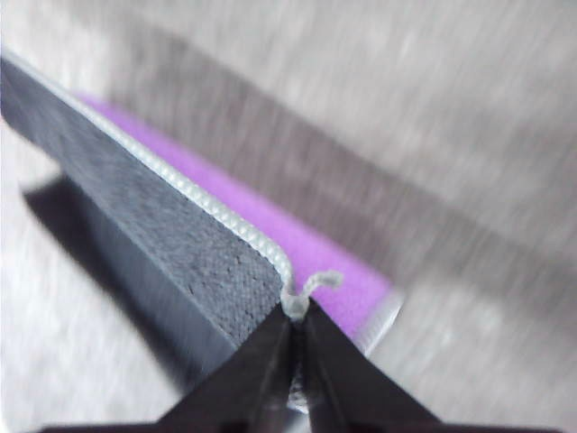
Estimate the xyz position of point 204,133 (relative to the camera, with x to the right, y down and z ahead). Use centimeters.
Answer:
(-5.3, -4.8, 23.6)

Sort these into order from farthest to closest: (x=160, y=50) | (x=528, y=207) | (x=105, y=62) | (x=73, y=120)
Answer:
(x=105, y=62) > (x=160, y=50) > (x=73, y=120) > (x=528, y=207)

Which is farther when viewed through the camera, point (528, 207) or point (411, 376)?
point (411, 376)

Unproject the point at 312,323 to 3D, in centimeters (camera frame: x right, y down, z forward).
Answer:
(0.4, 2.8, 10.6)

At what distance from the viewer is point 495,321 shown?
0.156 m

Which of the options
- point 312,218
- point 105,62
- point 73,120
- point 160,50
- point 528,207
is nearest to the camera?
point 528,207

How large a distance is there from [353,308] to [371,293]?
11 millimetres

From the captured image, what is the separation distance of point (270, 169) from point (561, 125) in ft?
0.416

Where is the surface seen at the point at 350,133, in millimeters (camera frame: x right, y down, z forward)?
(25, -38, 189)

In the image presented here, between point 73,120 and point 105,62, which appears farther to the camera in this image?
point 105,62

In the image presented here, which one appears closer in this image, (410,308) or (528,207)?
(528,207)

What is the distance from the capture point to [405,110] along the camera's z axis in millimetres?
176

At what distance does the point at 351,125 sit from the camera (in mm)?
189

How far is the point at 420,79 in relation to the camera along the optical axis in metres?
0.173

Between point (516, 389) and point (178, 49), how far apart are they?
0.805ft

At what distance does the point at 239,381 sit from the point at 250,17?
200 millimetres

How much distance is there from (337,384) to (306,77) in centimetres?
16.0

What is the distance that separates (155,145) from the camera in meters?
0.250

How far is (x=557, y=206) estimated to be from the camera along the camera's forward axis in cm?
14.6

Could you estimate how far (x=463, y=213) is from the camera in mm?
162

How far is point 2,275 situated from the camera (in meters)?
0.357

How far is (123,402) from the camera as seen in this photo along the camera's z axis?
268 millimetres

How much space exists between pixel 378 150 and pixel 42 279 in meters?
0.286
